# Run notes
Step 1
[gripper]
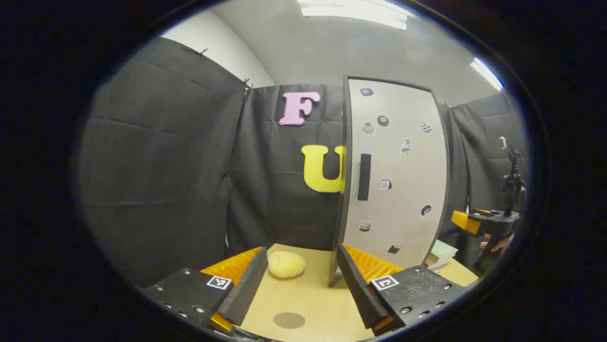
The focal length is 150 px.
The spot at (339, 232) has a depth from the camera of 18 in.
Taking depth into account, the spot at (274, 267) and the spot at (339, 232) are 14 in apart.
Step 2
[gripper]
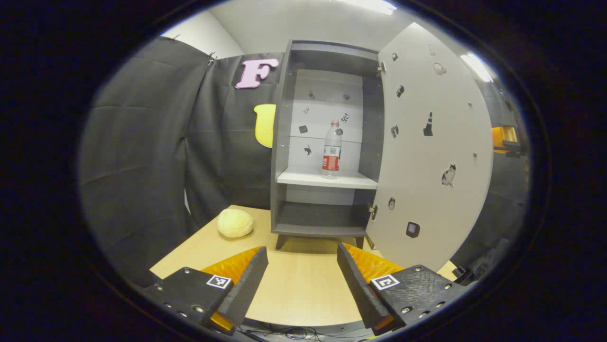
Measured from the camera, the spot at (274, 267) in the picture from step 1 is 21 in away.
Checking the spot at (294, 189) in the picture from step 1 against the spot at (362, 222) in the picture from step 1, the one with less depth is the spot at (362, 222) in the picture from step 1.
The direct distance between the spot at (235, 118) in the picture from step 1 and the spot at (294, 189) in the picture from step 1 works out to 29 in.
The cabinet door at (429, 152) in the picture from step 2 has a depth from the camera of 9 in.
